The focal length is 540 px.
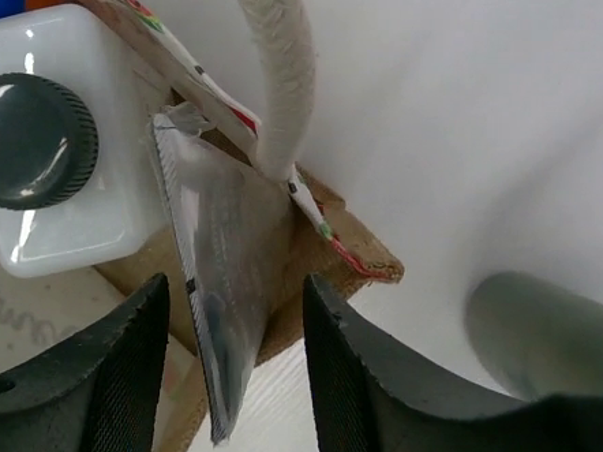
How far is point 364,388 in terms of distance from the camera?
0.256 ft

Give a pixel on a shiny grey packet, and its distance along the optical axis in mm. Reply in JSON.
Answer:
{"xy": [221, 275], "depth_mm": 136}

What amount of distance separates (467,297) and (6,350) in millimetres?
252

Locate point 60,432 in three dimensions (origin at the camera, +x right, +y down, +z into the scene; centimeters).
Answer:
(-2.6, 2.2, 5.6)

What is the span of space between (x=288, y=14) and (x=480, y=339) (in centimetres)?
27.2

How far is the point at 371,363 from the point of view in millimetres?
88

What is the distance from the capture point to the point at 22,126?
12.7 cm

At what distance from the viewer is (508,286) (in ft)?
1.037

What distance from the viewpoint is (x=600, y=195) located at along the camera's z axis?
33.2cm

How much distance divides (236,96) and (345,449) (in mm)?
250

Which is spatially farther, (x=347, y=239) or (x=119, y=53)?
(x=347, y=239)

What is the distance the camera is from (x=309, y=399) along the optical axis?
331 mm

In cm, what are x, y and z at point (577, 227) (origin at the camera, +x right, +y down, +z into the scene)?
(16.3, 0.0, 33.3)

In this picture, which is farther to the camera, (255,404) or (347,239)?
(255,404)

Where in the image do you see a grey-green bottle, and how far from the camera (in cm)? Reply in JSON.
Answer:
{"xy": [575, 342], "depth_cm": 23.5}

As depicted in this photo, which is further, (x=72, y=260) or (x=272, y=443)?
(x=272, y=443)

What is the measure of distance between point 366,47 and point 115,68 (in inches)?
7.59

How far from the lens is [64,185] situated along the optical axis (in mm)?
134

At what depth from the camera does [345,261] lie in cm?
17.1
